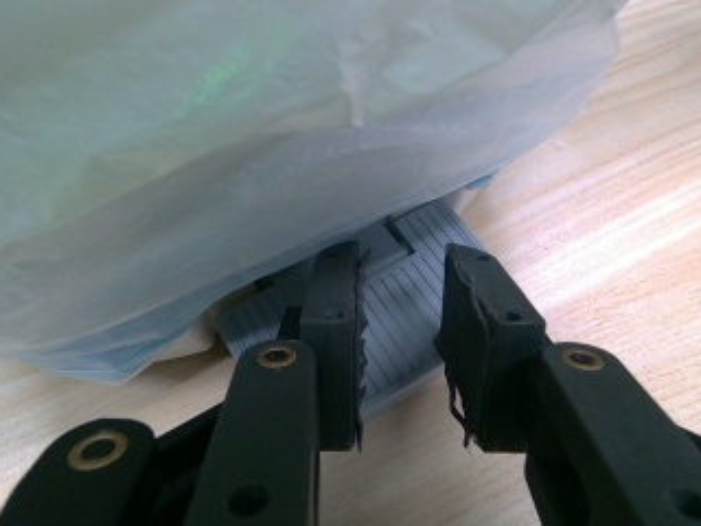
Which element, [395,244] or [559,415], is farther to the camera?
[395,244]

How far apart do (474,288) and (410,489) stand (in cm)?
5.0

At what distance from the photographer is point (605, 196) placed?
0.504 ft

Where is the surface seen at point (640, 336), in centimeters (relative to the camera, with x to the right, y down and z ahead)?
(7.7, 1.9, 12.3)

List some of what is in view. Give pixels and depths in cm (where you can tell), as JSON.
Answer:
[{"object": "grey ribbed pedal", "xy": [397, 318], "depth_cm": 9.9}, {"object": "bag", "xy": [228, 141]}]

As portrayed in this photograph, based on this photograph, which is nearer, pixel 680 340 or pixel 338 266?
pixel 338 266

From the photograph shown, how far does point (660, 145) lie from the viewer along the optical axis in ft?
0.554

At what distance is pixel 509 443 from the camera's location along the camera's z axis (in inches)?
3.03

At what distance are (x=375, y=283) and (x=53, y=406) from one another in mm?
84

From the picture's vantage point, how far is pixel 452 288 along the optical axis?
9.0 cm

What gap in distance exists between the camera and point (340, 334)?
0.242 feet

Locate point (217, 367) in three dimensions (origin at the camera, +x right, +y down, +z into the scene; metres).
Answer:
(-0.029, 0.023, 0.105)

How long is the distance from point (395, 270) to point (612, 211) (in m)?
0.090

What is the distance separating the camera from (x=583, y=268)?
136 mm

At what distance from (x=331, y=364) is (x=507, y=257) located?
0.083 metres

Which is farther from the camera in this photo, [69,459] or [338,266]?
[338,266]

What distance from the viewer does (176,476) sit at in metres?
0.063

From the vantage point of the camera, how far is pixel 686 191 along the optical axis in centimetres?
15.5
